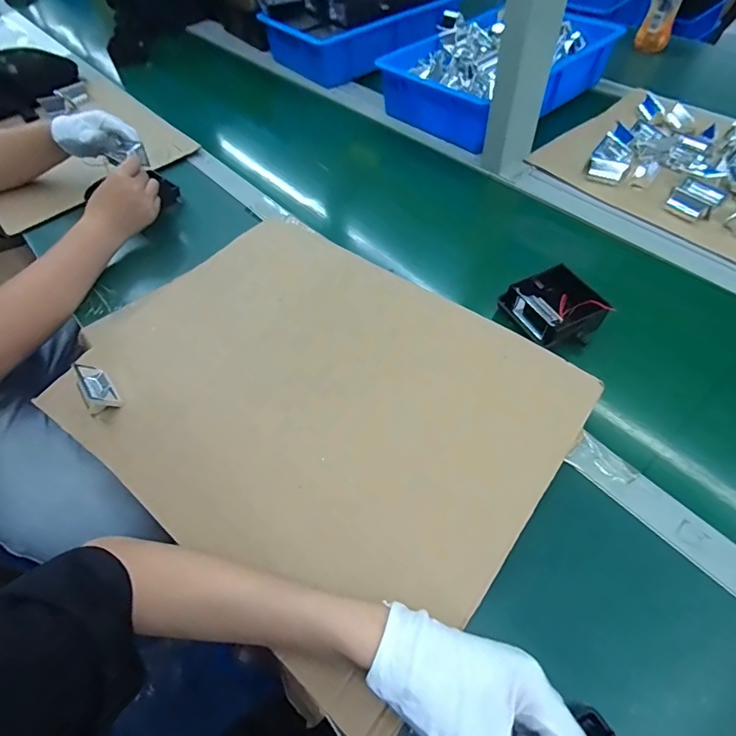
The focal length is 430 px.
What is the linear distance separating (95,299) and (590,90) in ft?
3.162

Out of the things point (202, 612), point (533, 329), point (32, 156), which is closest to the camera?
point (202, 612)

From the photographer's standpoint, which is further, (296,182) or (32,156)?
(296,182)

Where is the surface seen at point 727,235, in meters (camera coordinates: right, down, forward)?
(0.491, -0.180, 0.591)

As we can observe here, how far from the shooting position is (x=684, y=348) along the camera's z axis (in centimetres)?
58.8

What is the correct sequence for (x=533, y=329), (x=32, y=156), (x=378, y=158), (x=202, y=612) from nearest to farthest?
(x=202, y=612)
(x=533, y=329)
(x=32, y=156)
(x=378, y=158)

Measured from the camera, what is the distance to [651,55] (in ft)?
3.122

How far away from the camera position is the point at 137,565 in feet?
1.102

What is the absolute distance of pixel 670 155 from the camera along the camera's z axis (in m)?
0.689

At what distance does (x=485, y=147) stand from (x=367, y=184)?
3.025 feet

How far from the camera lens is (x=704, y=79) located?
0.934m

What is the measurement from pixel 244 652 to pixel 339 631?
0.831m

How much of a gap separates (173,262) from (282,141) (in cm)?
88.7

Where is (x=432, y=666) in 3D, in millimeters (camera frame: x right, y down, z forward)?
(39, 183, 265)

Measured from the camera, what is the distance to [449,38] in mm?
821

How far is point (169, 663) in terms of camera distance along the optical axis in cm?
94.8

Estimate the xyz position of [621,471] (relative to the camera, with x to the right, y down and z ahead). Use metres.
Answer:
(0.245, 0.100, 0.419)

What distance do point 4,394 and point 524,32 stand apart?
92.0 cm

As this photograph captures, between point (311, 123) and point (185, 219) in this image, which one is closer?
point (185, 219)

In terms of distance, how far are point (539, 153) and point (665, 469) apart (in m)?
0.548

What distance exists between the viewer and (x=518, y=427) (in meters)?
0.420

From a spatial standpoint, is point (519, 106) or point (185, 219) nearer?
point (519, 106)

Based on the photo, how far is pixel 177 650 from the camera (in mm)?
960
